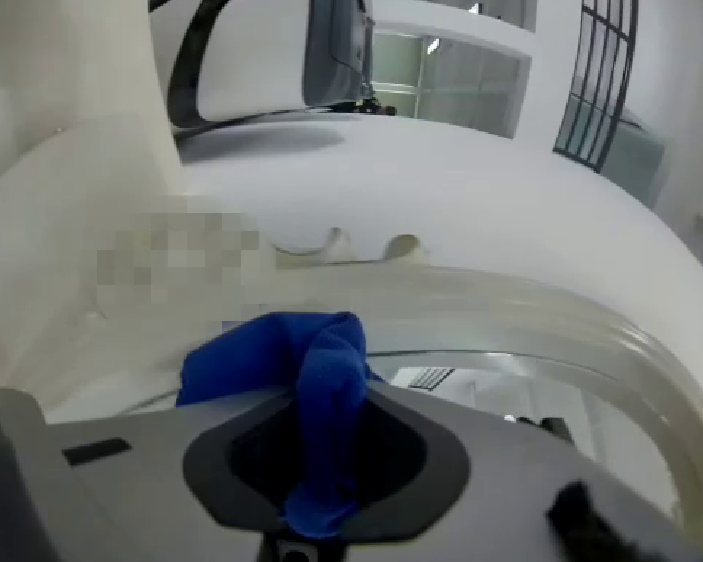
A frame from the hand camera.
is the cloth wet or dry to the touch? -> Can't tell from a photo how damp the cloth would feel.
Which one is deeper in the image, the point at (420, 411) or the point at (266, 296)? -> The point at (266, 296) is farther.
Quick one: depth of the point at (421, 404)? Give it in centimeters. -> 7.9 cm, roughly.
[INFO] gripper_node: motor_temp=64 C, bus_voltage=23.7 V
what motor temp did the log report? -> 64 C
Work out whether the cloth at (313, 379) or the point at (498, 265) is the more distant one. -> The point at (498, 265) sits farther back.
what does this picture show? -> A wrist-camera view of a gripper with a blue cloth at its jaws, in front of a pale curved surface in a white room.
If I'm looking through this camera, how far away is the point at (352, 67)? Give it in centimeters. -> It's about 39.4 cm away.
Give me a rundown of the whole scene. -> A grey and black gripper fills the bottom of the frame, with a bunched blue cloth at its opening. Behind it is a smooth, pale curved surface with a rounded rim, and part of the view is pixelated. Windows and a dark barred frame show in the white room at the top.
